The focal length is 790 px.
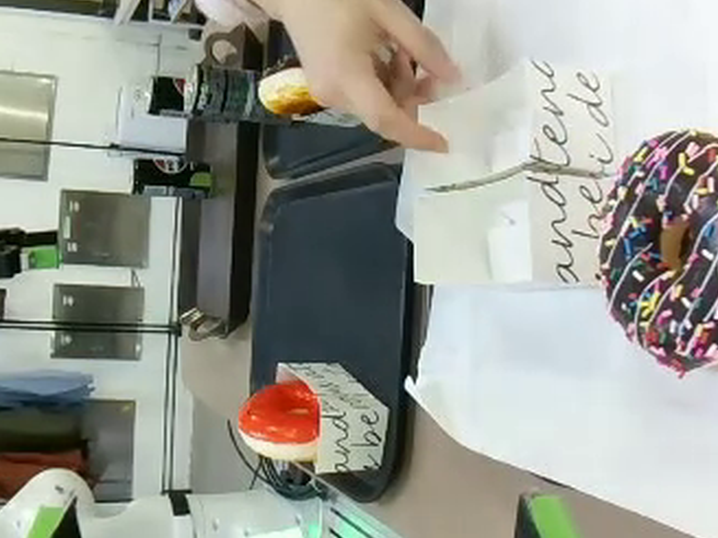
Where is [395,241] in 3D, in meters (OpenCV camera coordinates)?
(0.027, -0.020, 0.588)

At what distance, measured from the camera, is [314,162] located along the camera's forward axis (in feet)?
2.406

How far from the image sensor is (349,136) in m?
0.668

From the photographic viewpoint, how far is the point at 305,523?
1.031 metres

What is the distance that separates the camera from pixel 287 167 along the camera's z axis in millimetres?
783

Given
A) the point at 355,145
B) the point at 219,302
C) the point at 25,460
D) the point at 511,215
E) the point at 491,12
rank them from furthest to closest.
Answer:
the point at 25,460 > the point at 219,302 > the point at 355,145 > the point at 491,12 > the point at 511,215

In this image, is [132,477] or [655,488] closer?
[655,488]

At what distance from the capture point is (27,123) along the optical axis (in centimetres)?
356.9

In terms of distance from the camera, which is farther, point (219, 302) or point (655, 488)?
point (219, 302)

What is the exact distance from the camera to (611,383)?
35.7 cm

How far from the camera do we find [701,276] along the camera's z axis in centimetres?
27.4

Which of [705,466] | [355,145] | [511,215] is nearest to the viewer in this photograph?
[705,466]

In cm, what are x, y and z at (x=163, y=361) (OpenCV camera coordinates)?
(-96.8, 46.2, 384.0)

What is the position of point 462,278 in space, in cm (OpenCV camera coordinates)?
(5.5, 0.5, 41.7)

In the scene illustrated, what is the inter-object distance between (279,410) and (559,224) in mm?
308

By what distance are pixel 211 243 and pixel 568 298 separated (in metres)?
0.676

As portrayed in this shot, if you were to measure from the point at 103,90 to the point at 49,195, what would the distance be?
584mm

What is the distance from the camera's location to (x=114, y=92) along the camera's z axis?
3.719 m

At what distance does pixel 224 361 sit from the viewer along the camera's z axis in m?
0.957

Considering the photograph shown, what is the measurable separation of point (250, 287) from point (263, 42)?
0.281 metres

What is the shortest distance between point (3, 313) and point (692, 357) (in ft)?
12.339

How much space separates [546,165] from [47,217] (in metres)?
3.638
